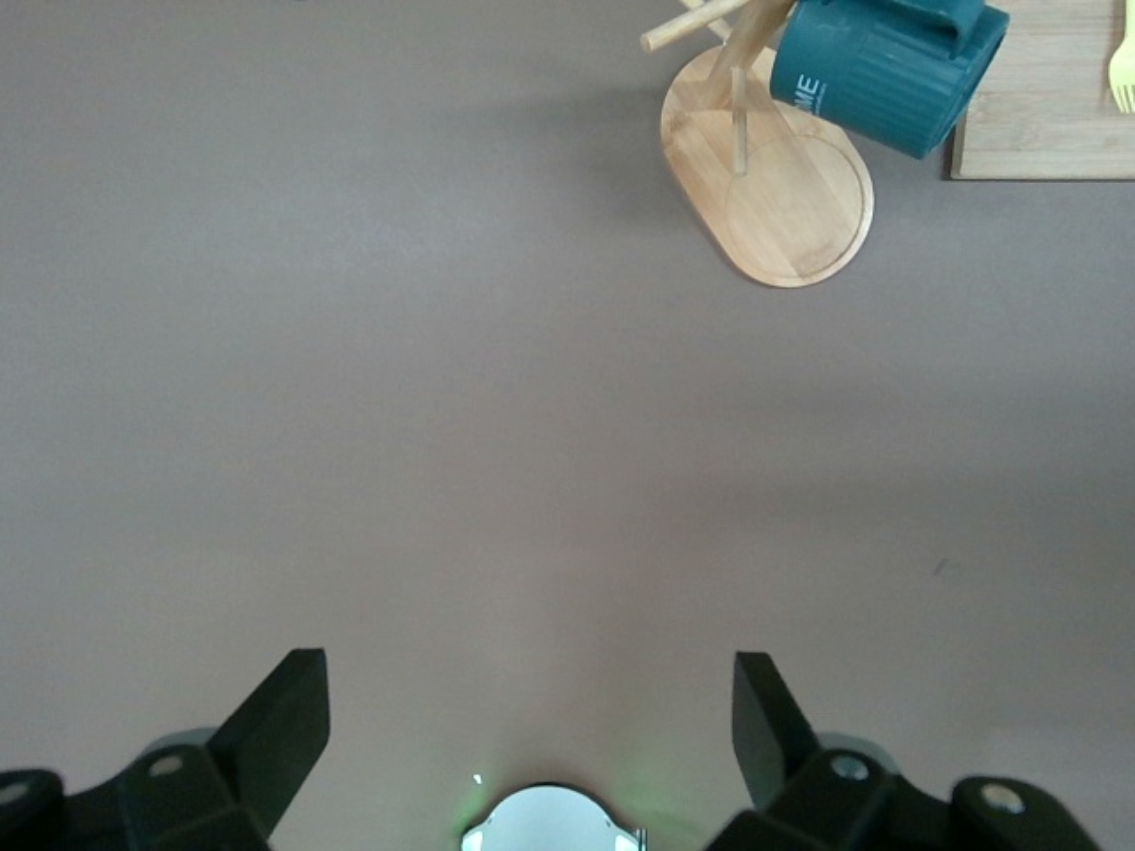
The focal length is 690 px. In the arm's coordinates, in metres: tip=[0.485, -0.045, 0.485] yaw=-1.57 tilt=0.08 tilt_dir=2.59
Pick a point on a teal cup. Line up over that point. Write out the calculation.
Teal cup: at (892, 70)
Going straight down, the gripper lands at: (584, 416)
Gap right in the picture ~ 0.172 m
Gap up in the picture ~ 0.216 m
Picture right, in the arm's axes = (cos(yaw), sin(yaw)) = (cos(-1.57), sin(-1.57)) = (0.001, -1.000)
Picture up, in the arm's axes = (-sin(yaw), cos(yaw)) = (1.000, 0.001)
Move = gap right * picture right + gap up * picture up = 0.172 * (0.001, -1.000) + 0.216 * (1.000, 0.001) = (0.216, -0.172) m
Goal = tip + move = (0.485, -0.045) + (0.216, -0.172) = (0.701, -0.217) m
Distance to move = sqrt(0.216**2 + (-0.172)**2) = 0.276 m
Lined up already (within 0.02 m)? 0.276 >= 0.02, so no
